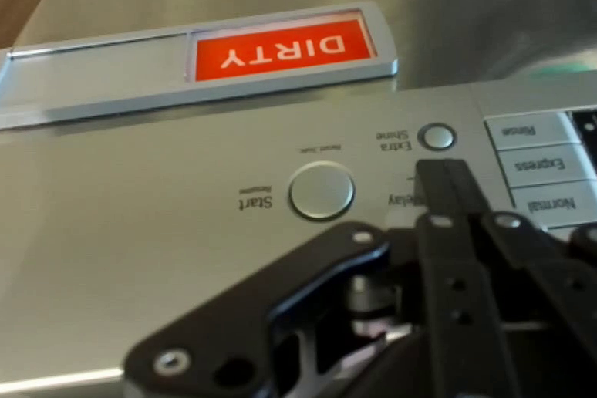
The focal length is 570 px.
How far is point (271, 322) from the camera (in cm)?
9.4
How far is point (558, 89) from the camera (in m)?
0.209
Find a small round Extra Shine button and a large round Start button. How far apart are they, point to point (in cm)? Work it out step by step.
Small round Extra Shine button: pixel (436, 136), depth ≈ 19.6 cm
Large round Start button: pixel (322, 191), depth ≈ 18.3 cm
Offset across the image ≈ 4.3 cm
Depth offset = 19.6 - 18.3 = 1.3 cm
Total distance = √(offset across the image² + depth offset²) = √(4.3² + 1.3²) = 4.5 cm
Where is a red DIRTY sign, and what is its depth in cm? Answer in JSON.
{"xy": [287, 50], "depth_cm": 24.9}
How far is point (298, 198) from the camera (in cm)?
18.2
